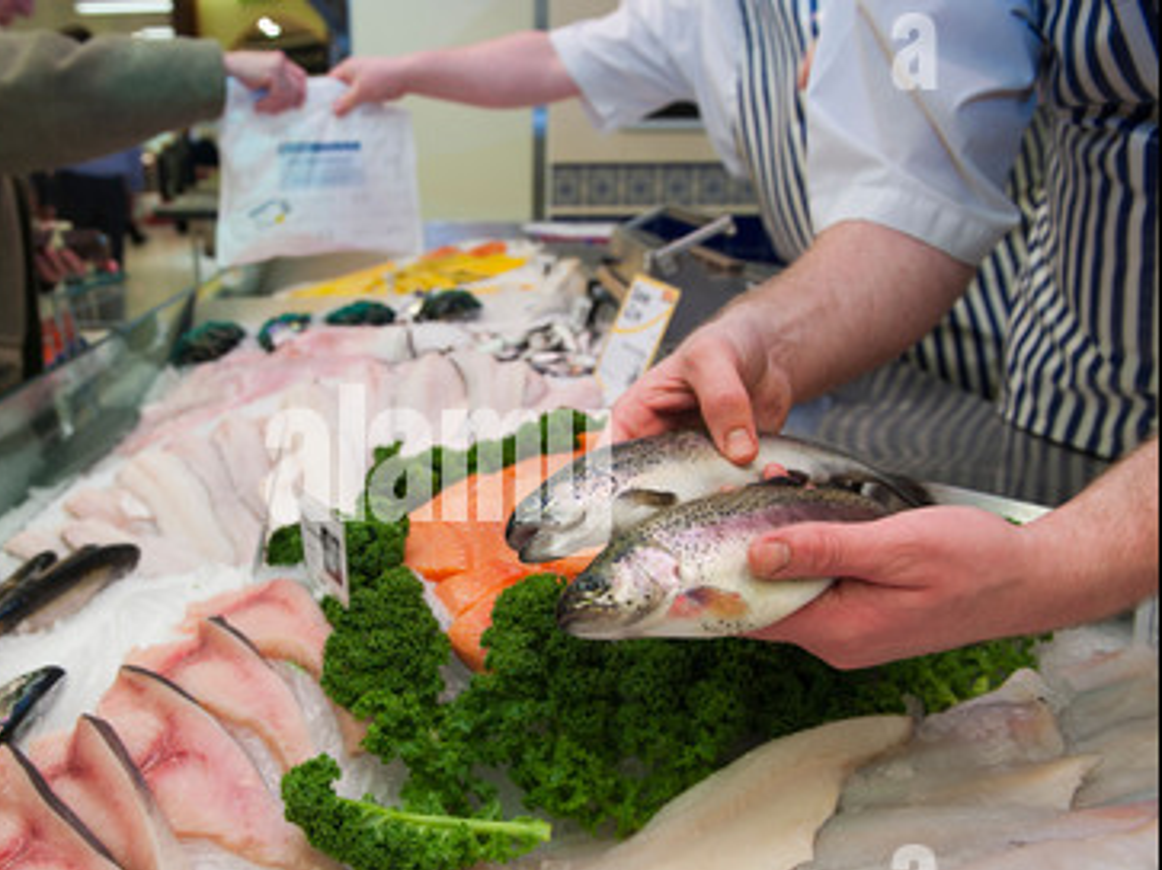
farther item, the white plastic bag vs the rainbow trout seen at [670, 484]	the white plastic bag
the surface at [337, 123] camera depth	64 inches
deeper of the surface at [408, 865] and the surface at [997, 81]	the surface at [997, 81]
depth of the surface at [94, 110]	54 inches
distance the white plastic bag seen at [315, 180] to the surface at [408, 865]	46 inches
the surface at [997, 81]–the rainbow trout seen at [670, 484] distance	20 inches
